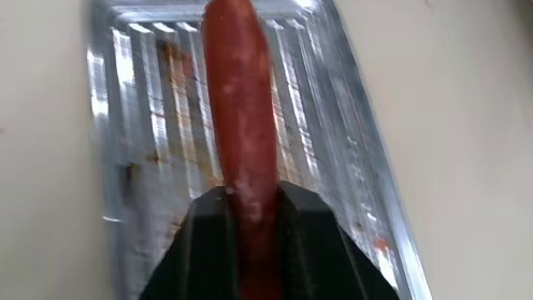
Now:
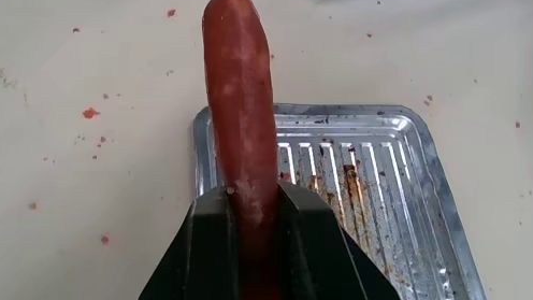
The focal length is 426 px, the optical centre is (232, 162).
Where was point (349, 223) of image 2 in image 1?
hidden
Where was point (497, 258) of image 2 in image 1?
[404, 129]
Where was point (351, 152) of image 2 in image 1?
hidden
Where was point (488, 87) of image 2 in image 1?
out of view
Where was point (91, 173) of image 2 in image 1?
out of view
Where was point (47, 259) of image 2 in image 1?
out of view
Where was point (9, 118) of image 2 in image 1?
out of view
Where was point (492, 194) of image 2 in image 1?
[401, 69]
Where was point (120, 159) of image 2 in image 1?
[3, 47]
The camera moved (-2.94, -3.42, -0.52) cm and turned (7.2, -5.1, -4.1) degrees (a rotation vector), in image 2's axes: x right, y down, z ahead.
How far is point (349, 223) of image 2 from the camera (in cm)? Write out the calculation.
Same point in image 1: hidden, so can't triangulate
Depth by eye: about 22.0 cm
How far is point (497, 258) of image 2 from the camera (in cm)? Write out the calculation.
Same point in image 1: (404, 129)
Lens distortion: small
Corrected for the turn = (404, 129) rotated by (-7.2, 5.1, 4.1) degrees = (450, 197)
Shift in y = 197 - 258 = -61 px
Pixels from centre = 197 - 162 = 35 px
Depth = (focal length * move down - pixels from centre * move ahead) / shift = (426 * (-3.42) - 35 * (-0.52)) / (-61) = (-1456.92 - (-18.2)) / (-61) = -1438.72 / (-61) = 23.6 cm
